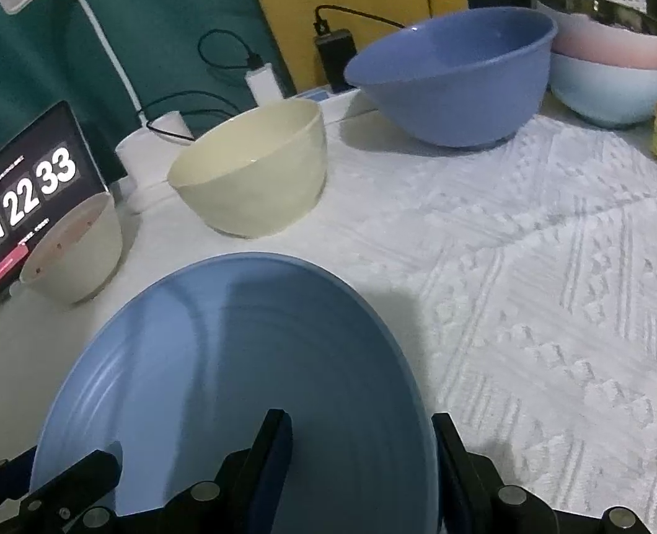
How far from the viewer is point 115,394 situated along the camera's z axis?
0.163 metres

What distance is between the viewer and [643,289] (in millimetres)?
141

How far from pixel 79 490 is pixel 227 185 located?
0.586 feet

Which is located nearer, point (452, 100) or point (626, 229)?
point (626, 229)

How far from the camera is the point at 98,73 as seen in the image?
0.378 m

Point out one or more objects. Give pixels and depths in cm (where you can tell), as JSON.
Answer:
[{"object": "dark blue bowl", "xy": [456, 77], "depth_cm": 19.0}, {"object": "cream bowl", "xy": [251, 169], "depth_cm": 21.6}, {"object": "large blue plate", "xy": [238, 386], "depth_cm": 14.5}, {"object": "light blue bowl", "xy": [610, 70], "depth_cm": 19.1}, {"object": "tablet clock", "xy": [25, 194]}]

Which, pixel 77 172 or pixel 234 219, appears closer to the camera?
pixel 234 219

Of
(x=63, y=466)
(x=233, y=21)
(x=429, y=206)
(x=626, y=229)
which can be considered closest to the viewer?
(x=63, y=466)

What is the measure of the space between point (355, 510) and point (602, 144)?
0.299 meters

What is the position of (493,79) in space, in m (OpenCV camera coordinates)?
(0.093, -0.114, 0.189)

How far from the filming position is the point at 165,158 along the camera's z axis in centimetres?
40.3

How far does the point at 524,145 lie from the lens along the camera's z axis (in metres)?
0.255

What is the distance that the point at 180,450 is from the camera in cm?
13.8

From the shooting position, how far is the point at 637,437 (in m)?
0.099

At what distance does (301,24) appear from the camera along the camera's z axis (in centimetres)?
37.0

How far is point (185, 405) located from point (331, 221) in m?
0.154

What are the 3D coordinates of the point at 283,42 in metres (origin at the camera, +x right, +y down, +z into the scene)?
(-0.056, -0.263, 0.387)

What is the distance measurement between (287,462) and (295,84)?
0.436 m
